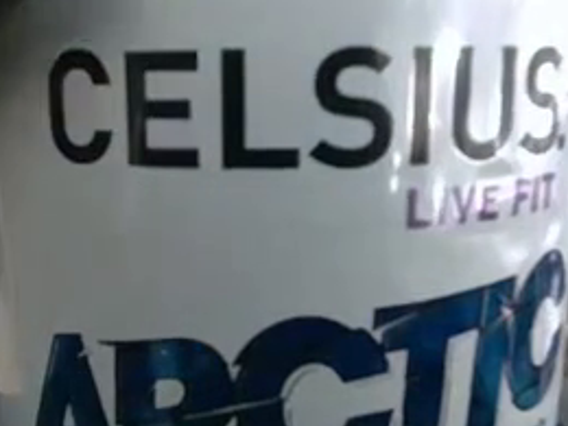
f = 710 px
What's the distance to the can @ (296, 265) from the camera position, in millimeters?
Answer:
About 56 millimeters.
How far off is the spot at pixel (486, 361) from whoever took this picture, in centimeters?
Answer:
6.3 centimeters or so.
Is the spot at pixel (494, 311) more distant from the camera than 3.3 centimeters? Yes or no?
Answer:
Yes
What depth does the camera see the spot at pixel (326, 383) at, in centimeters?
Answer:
5.7 centimeters or so.
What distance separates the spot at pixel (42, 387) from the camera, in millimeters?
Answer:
59 millimeters.
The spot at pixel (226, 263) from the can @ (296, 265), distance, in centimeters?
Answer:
About 0.5 centimeters apart.
